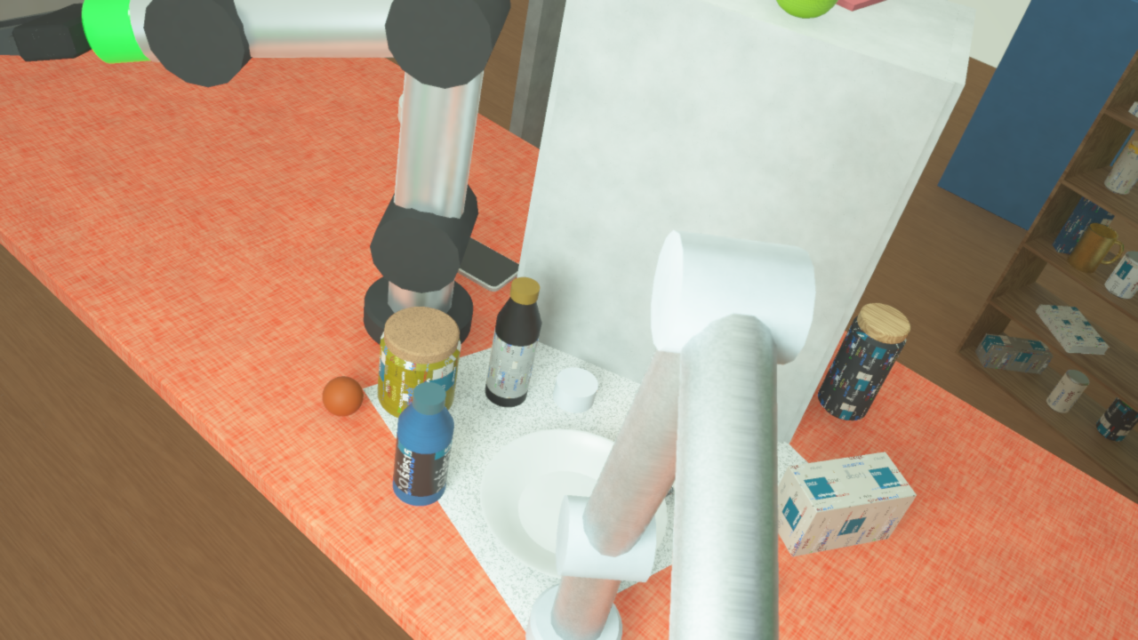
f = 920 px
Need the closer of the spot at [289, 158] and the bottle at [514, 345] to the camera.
The bottle at [514, 345]
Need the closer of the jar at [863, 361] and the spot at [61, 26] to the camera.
The spot at [61, 26]
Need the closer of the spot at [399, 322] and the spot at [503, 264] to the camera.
The spot at [399, 322]
